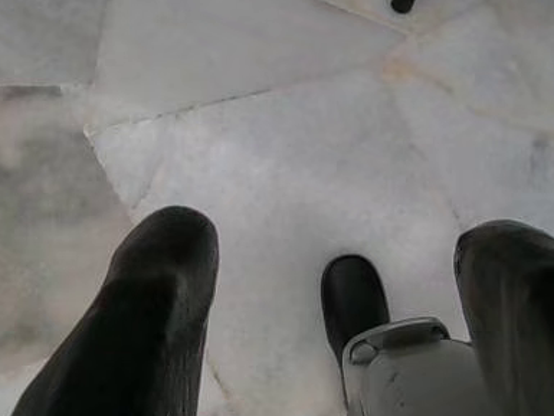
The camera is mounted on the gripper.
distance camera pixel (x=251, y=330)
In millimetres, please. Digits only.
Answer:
645
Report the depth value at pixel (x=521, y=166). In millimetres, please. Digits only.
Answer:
635
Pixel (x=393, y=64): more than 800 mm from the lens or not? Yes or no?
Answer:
no
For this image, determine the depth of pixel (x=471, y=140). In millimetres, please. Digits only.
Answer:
638
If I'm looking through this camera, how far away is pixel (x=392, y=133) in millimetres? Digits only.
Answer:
641
